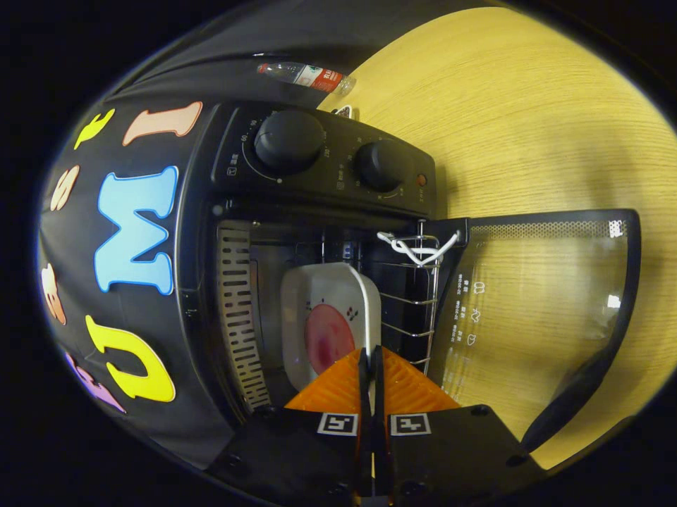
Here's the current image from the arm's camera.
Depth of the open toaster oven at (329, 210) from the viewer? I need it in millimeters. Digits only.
126
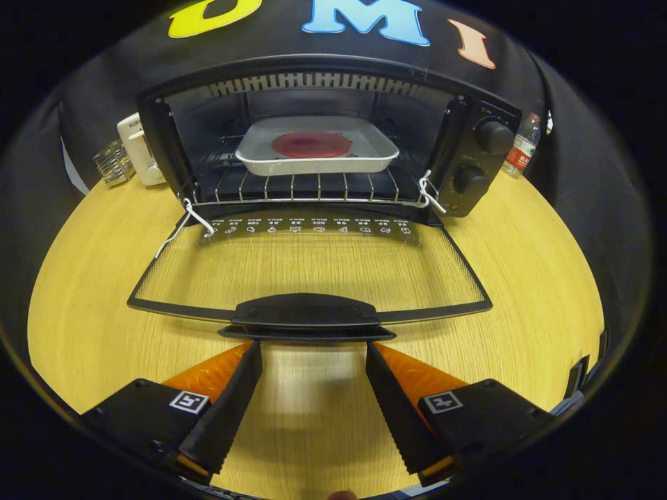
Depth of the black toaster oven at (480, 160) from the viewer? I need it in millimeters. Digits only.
169
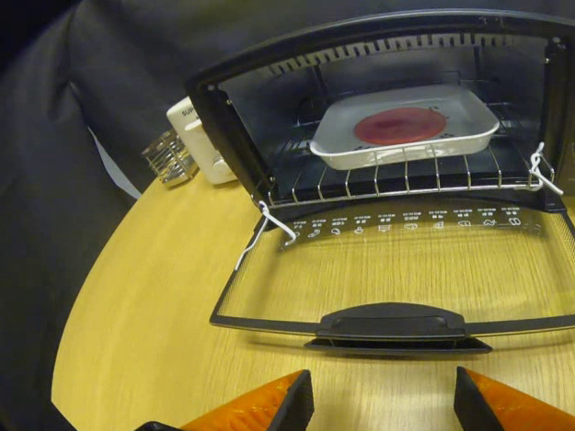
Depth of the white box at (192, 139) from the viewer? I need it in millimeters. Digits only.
378
